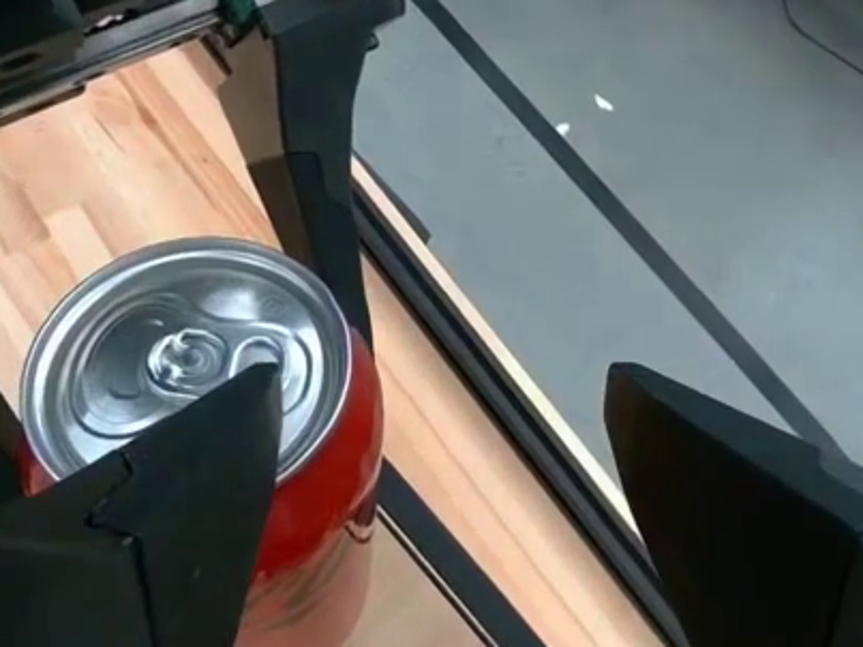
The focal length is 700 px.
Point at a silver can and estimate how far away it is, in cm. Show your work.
Pixel: (204, 307)
Opposite edges: (29, 357), (350, 360)
Size in the image = sqrt((350 - 29)^2 + (360 - 357)^2) = 321 px
Real size: about 5.3 cm
Depth = focal length * real size / size in the image = 700 * 5.3 / 321 = 11.6 cm
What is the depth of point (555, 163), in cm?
168.9
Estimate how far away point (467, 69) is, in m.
1.755
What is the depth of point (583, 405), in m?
1.406
